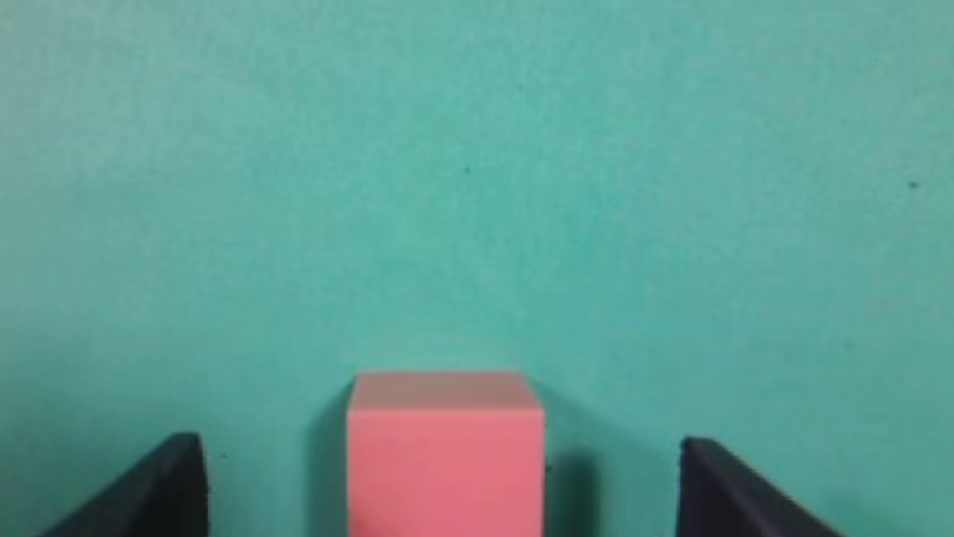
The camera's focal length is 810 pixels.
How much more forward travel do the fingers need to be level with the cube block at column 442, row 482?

0.013 metres.

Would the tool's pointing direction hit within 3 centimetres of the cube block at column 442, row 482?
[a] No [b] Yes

[b]

